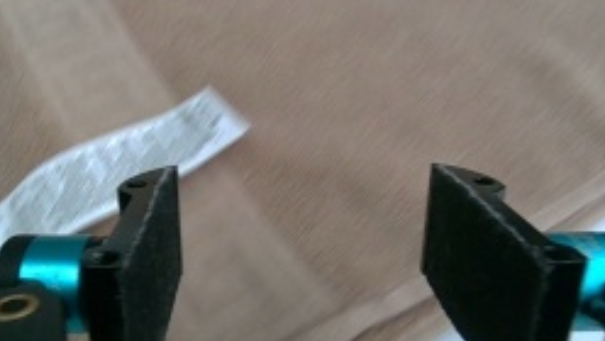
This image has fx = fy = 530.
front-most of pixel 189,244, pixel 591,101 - pixel 189,244
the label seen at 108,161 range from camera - 19 cm
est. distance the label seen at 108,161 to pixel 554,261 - 16 cm
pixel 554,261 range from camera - 7 cm
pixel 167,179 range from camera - 10 cm
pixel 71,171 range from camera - 19 cm
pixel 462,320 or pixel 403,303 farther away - pixel 403,303
